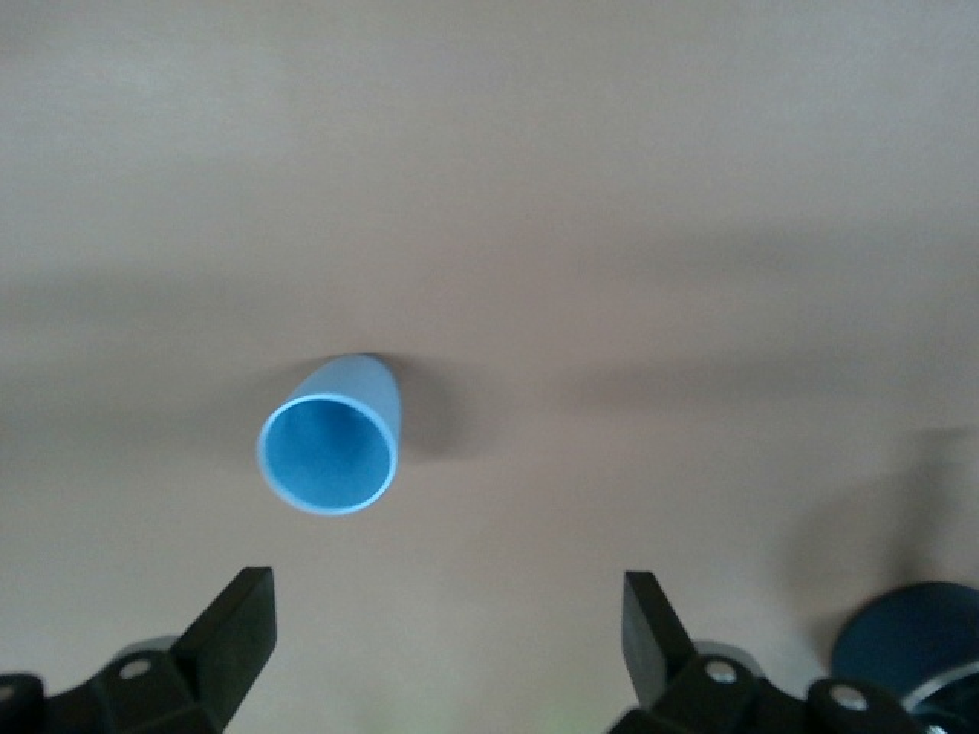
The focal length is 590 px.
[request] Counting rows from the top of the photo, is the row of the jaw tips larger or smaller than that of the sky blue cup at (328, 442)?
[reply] The row number is larger for the jaw tips.
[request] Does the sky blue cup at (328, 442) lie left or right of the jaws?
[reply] Left!
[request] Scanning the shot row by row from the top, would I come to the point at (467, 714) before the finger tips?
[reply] No.
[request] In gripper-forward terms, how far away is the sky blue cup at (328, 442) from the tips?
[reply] Looks like 25 centimetres.
